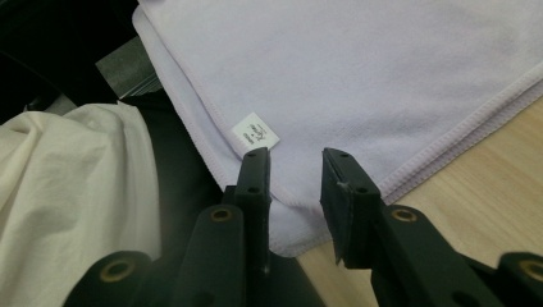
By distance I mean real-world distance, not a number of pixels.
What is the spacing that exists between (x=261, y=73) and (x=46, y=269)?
0.216m

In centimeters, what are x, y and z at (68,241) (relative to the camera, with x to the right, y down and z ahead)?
(-15.8, 6.9, 21.5)

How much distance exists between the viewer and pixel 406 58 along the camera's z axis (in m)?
0.180

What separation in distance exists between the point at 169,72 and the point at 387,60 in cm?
17.2

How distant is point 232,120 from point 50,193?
0.563 feet

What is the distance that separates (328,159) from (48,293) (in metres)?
0.229

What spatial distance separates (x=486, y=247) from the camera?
12.8 cm

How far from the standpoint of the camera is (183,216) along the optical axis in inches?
9.05

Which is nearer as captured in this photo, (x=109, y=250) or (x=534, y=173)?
(x=534, y=173)

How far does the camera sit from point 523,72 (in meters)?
0.162

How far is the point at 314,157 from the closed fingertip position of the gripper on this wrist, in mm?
54

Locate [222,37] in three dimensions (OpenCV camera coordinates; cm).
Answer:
(-4.1, -9.8, 23.6)

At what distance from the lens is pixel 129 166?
0.253 m

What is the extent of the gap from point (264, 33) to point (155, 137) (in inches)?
6.05

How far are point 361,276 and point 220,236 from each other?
107mm

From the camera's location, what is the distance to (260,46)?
0.217 metres

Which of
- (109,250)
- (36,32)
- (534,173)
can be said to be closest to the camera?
(534,173)

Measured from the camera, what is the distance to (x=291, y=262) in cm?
13.9

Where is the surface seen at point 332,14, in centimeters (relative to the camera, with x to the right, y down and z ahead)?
(4.8, -10.8, 21.5)

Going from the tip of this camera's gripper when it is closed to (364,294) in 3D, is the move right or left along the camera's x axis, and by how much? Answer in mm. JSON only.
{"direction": "right", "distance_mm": 37}

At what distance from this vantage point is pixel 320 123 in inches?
6.71

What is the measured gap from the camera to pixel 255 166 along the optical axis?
92 millimetres

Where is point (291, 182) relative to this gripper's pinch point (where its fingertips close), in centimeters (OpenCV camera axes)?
(0.3, 1.0, 4.9)

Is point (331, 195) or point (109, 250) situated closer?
point (331, 195)

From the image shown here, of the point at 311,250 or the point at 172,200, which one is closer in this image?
the point at 311,250

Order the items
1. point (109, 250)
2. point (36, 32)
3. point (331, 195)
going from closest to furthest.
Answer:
1. point (331, 195)
2. point (109, 250)
3. point (36, 32)

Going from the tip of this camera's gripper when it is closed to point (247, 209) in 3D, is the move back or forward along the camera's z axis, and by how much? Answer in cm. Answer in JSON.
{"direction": "back", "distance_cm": 3.7}
